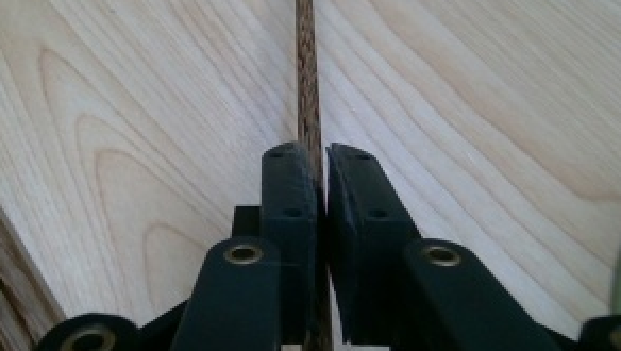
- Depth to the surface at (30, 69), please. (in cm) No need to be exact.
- Roughly 15 cm
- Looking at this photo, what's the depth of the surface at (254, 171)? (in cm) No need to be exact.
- Roughly 14 cm
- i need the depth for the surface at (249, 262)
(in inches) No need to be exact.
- Roughly 3 in
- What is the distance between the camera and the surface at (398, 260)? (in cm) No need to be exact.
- Roughly 8 cm
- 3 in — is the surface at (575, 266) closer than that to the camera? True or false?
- False
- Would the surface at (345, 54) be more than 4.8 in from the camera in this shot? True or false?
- True
